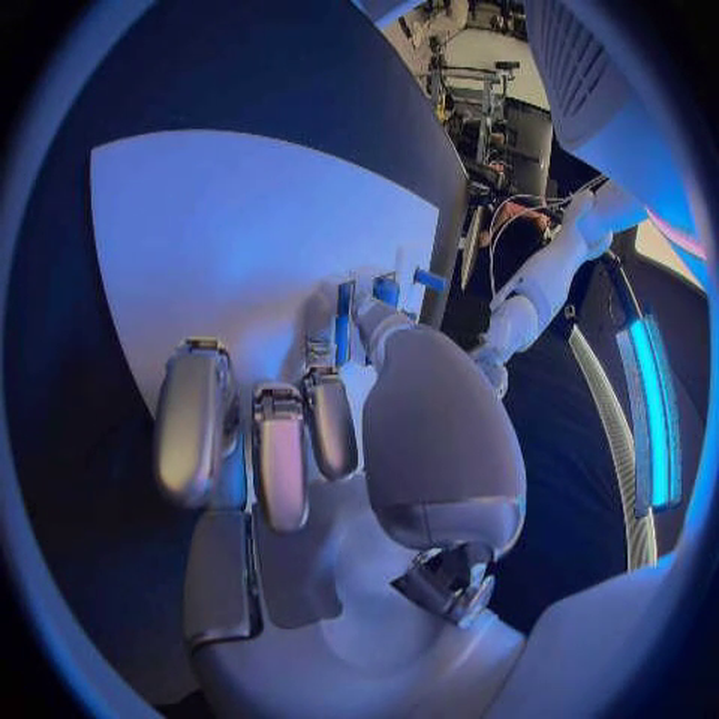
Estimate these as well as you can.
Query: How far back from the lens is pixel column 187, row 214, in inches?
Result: 2.1 inches
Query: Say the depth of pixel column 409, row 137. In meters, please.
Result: 0.160 meters
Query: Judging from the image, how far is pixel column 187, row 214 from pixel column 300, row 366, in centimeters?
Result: 9.8 centimeters
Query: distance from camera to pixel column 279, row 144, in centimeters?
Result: 7.3 centimeters
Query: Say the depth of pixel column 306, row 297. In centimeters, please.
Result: 12.2 centimeters
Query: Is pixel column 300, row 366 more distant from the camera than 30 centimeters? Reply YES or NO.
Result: NO
